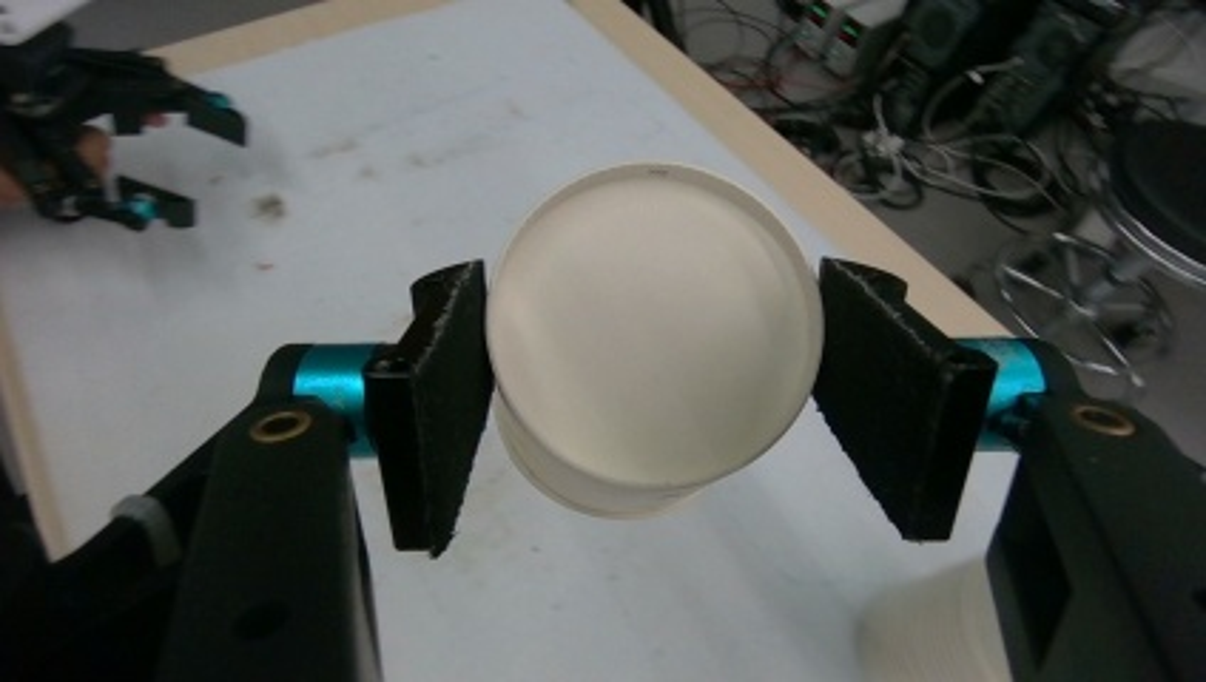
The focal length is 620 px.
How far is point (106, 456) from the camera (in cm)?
34.4
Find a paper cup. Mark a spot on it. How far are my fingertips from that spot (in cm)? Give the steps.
Where the fingertips would meet: at (651, 376), depth ≈ 11.2 cm
Paper cup: at (655, 333), depth ≈ 9.8 cm
Forward = object depth - fingertip depth = 9.8 - 11.2 = -1.4 cm
Right of the fingertips ≈ 0.0 cm
Down from the fingertips ≈ -0.8 cm
Total distance = √(forward² + right² + down²) = √((-1.4)² + 0.0² + (-0.8)²) = 1.6 cm
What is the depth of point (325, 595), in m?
0.049
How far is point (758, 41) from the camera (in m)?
1.774
